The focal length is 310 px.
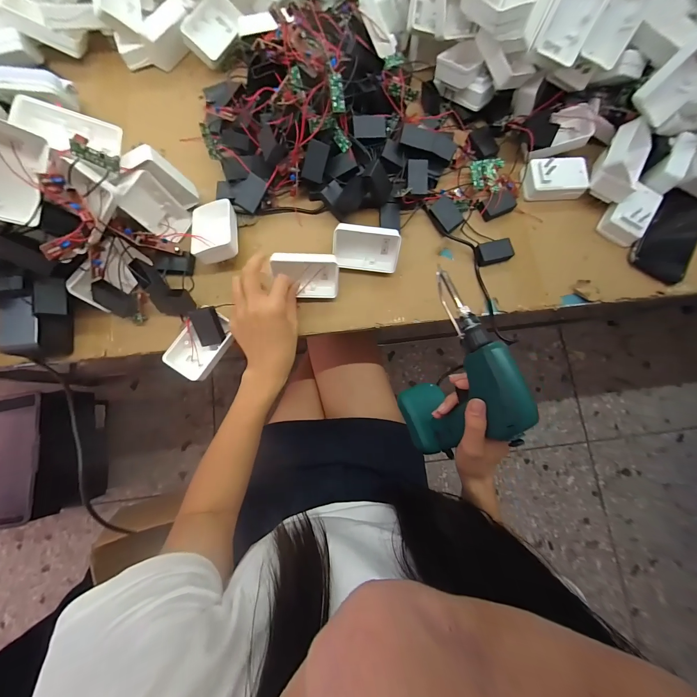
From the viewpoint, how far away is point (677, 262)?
471 millimetres

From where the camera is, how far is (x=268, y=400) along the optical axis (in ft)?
1.251

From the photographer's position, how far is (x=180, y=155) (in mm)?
476

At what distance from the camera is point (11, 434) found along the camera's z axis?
0.966 meters

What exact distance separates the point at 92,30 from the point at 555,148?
72.6 cm

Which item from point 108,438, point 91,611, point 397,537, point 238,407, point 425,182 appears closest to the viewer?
point 91,611

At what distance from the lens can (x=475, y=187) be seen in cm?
46.4

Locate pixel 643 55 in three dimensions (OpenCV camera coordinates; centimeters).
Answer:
(41.3, -41.1, 43.2)

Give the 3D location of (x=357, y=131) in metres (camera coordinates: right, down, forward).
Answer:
(0.013, -0.309, 0.438)

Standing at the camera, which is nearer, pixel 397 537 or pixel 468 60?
pixel 397 537

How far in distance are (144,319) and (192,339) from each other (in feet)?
0.275

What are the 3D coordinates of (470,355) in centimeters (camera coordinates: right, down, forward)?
(12.4, 0.7, 31.4)

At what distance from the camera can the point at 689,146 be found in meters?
0.441

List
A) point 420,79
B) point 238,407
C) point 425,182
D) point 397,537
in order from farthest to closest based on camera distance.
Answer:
1. point 420,79
2. point 425,182
3. point 238,407
4. point 397,537

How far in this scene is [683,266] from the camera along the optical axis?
0.452m

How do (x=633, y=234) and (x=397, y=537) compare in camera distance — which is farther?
(x=633, y=234)

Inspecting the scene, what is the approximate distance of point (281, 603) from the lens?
0.227m

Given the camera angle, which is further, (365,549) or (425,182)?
(425,182)

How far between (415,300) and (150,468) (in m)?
1.116

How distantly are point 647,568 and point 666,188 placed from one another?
1.217 m

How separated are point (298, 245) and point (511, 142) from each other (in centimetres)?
36.7

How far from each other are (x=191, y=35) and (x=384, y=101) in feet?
1.012

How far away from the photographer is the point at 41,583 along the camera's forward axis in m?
0.980
